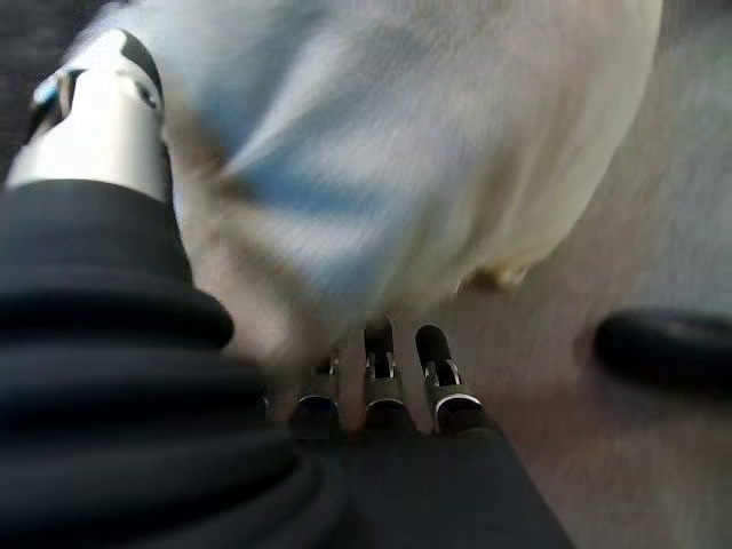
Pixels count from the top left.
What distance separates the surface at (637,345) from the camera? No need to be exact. 35 centimeters.
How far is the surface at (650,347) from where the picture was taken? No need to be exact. 34 centimeters.
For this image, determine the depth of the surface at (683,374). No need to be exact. 34 centimeters.
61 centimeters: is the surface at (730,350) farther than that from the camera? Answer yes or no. No.
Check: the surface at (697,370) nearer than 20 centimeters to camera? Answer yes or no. No.
